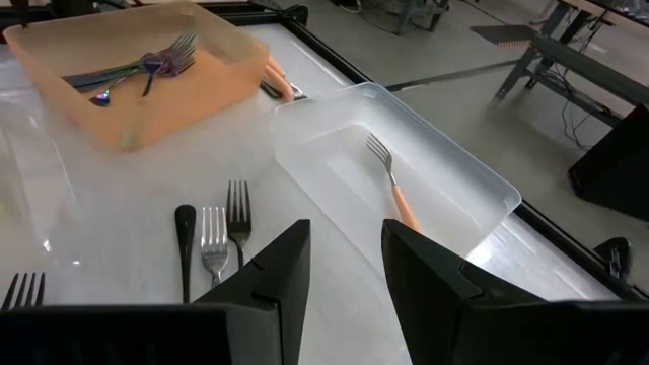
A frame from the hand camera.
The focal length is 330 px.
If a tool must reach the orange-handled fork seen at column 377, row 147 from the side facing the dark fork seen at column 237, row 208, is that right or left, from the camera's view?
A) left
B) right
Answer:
A
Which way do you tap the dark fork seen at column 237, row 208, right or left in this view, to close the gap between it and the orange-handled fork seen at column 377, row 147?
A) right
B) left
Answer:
A
